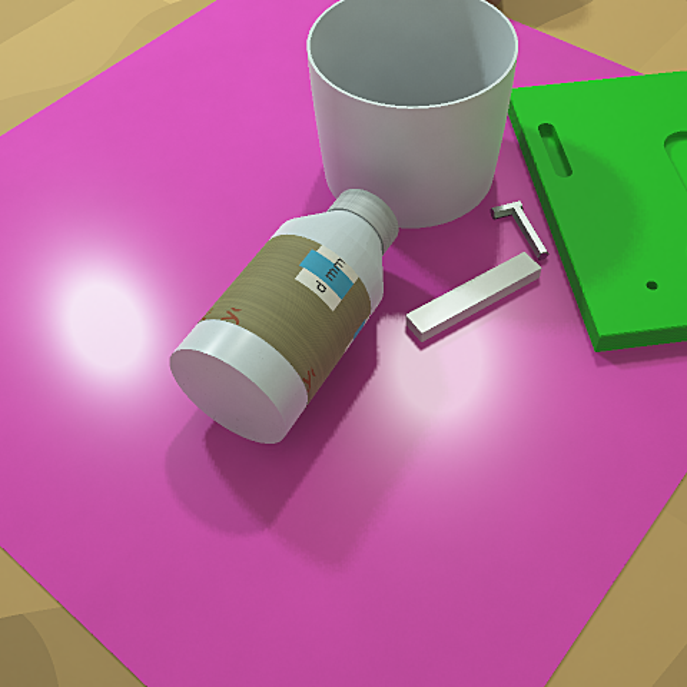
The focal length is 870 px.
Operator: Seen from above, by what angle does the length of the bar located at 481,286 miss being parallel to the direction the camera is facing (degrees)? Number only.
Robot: 61
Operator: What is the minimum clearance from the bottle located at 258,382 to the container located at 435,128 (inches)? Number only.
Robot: 0.7
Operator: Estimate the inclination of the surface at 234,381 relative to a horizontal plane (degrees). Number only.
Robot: 90
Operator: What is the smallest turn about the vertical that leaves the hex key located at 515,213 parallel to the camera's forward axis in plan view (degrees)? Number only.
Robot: 13
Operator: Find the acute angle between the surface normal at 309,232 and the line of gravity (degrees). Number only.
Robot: 6
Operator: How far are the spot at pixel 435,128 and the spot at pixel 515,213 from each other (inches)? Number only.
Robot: 2.7
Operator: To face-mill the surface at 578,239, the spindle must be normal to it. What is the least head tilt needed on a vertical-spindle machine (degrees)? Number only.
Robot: 0
